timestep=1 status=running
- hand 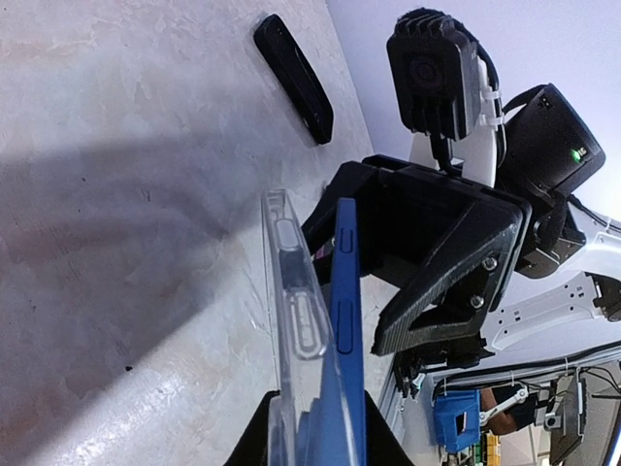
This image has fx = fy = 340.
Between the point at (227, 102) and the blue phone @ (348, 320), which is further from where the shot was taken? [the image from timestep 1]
The point at (227, 102).
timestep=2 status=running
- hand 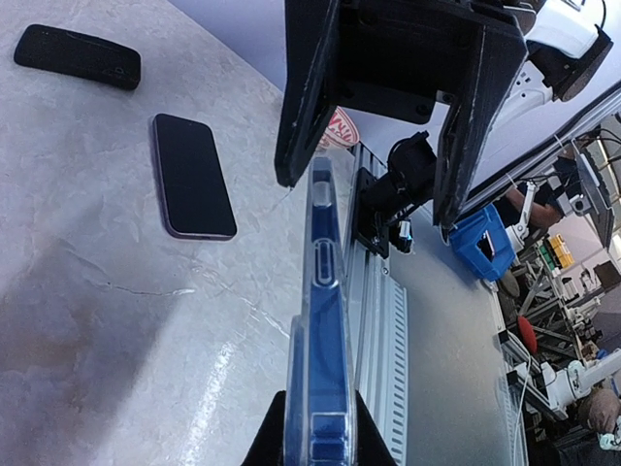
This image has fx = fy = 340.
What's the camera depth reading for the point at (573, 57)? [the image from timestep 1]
0.498 meters.
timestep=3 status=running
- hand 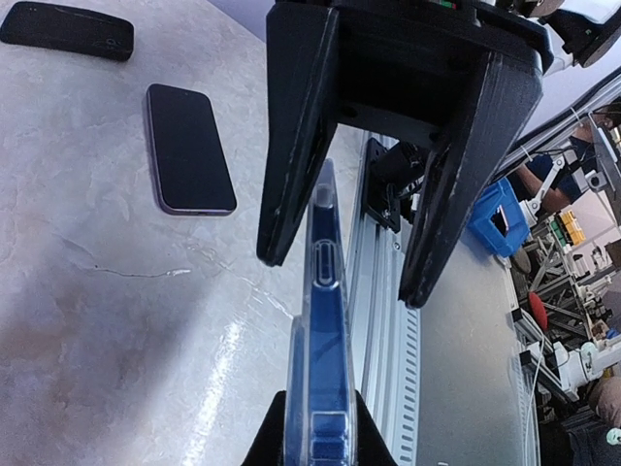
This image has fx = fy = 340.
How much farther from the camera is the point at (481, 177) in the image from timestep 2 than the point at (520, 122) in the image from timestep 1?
0.523 meters.
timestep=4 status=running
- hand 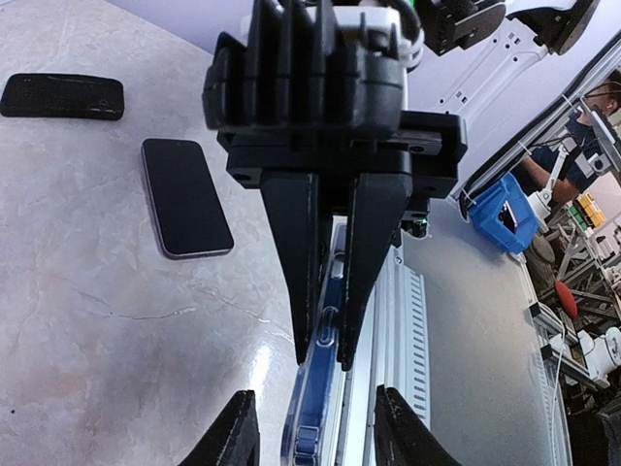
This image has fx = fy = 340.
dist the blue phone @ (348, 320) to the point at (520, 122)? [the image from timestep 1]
0.193 meters.
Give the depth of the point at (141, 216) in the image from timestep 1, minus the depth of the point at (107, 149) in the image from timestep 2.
-0.114 meters.
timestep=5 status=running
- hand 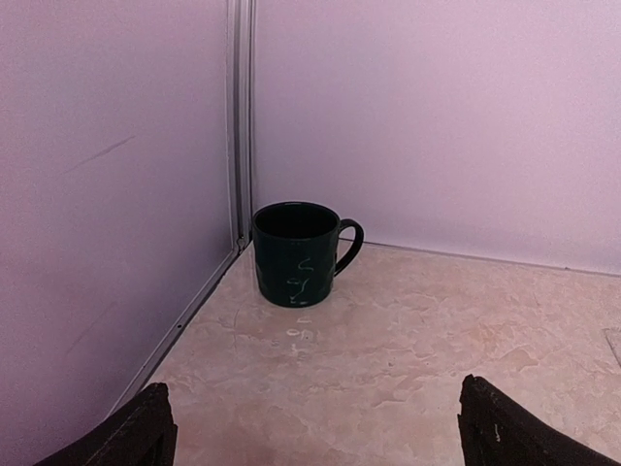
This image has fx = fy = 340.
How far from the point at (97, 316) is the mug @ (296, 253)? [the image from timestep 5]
0.187 meters.
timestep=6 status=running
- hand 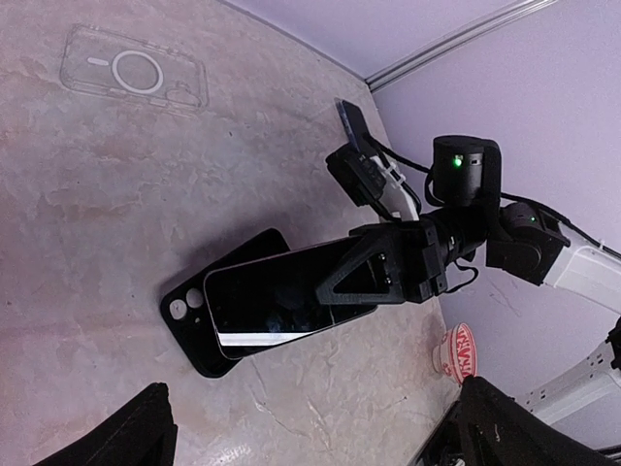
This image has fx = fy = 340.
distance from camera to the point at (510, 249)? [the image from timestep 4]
0.727 meters.
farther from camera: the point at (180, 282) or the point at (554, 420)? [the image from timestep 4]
The point at (554, 420).
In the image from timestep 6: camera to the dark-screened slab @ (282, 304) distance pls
0.263 meters.
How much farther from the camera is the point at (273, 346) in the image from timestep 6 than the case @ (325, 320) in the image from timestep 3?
0.185 meters.
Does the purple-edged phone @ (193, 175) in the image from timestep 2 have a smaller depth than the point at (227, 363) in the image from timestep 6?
No.
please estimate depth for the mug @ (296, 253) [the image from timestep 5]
0.313 meters.
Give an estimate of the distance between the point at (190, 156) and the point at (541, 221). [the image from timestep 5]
0.495 meters.
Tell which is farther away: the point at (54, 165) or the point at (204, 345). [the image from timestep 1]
The point at (204, 345).
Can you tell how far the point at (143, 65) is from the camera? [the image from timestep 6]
0.277 meters.
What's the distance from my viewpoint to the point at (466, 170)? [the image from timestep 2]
0.101 meters.
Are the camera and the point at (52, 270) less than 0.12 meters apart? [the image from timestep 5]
No.
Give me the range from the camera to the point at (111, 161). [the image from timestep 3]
0.235 meters.
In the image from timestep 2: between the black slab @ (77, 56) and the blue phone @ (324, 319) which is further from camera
The black slab.
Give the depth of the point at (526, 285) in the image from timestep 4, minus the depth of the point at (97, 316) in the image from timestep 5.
0.490 meters.
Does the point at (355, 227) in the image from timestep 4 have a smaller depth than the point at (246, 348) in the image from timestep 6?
Yes.
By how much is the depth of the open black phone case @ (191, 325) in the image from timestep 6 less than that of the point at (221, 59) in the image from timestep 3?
0.166 meters.
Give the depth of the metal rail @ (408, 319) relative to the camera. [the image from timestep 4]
0.404 meters.
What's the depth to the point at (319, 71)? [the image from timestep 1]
0.449 meters.
